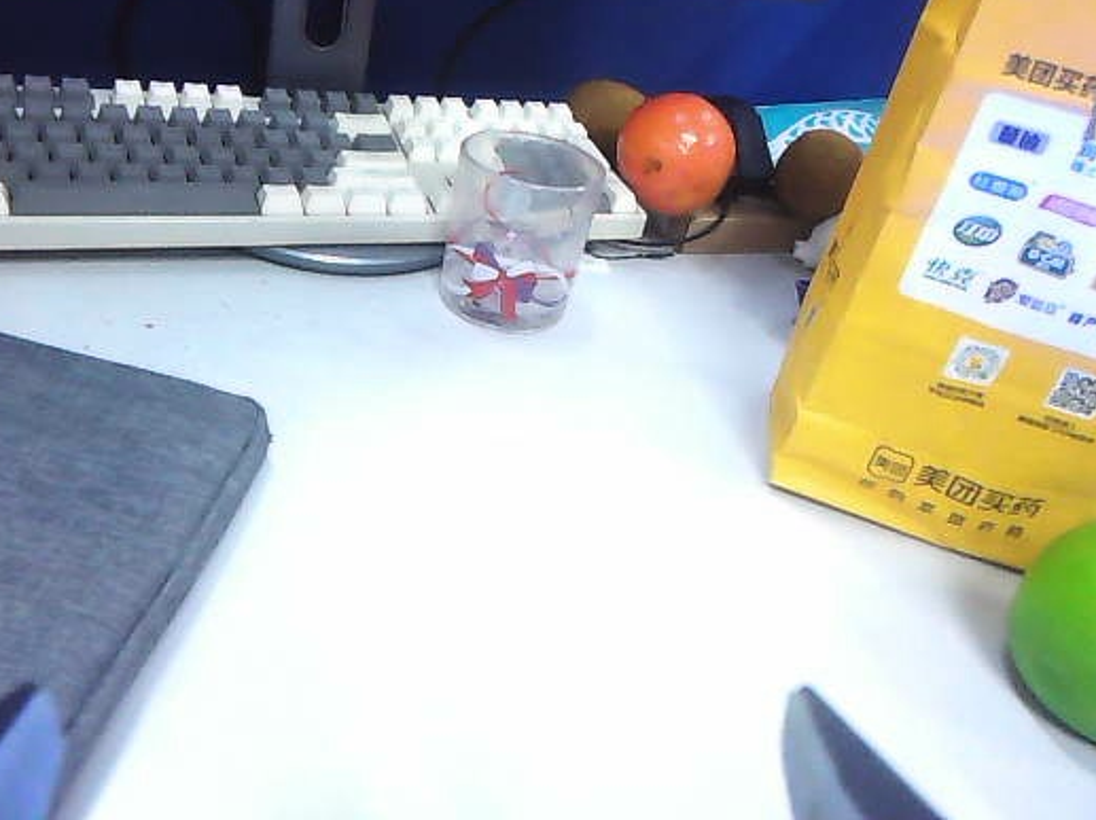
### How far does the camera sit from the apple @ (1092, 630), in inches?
13.3 in

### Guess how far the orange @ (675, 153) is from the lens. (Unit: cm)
61.4 cm

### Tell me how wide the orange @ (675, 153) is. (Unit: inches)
2.9 in

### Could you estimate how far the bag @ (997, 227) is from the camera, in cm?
36.7 cm

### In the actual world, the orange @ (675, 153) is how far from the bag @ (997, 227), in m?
0.268 m

